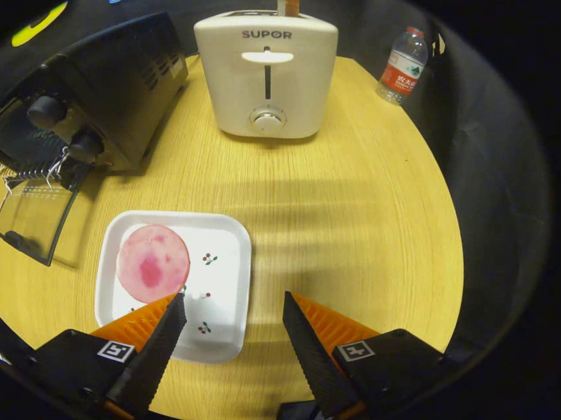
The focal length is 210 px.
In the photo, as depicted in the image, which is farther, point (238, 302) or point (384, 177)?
point (384, 177)

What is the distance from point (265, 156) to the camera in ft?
0.780

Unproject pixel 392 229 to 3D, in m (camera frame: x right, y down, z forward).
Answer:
(0.127, 0.024, 0.210)

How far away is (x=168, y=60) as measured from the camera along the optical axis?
0.598ft

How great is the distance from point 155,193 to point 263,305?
17.4 centimetres

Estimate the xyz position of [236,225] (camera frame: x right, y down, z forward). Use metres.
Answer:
(-0.038, 0.015, 0.180)

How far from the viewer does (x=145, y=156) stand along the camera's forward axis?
0.222m

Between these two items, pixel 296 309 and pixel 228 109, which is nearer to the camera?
pixel 296 309

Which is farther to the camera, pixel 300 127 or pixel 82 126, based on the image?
pixel 300 127

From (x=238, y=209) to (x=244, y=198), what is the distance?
14mm

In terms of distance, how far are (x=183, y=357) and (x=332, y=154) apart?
0.296 metres

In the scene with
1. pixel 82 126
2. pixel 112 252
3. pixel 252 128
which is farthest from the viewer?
pixel 252 128

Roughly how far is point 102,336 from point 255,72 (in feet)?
0.803

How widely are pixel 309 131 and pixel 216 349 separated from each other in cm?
27.6

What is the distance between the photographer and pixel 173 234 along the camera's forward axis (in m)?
0.175

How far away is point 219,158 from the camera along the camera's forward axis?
22.9cm

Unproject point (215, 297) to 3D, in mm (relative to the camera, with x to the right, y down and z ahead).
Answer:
(-52, 86, 158)

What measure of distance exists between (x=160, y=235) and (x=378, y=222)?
0.225 m

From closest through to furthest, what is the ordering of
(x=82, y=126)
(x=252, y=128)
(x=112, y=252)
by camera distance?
(x=82, y=126) < (x=112, y=252) < (x=252, y=128)

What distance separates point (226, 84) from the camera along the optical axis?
0.164 metres

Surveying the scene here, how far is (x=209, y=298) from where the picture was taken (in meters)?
0.157

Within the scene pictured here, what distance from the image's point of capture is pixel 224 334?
141 millimetres

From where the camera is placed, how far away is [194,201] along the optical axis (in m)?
0.201
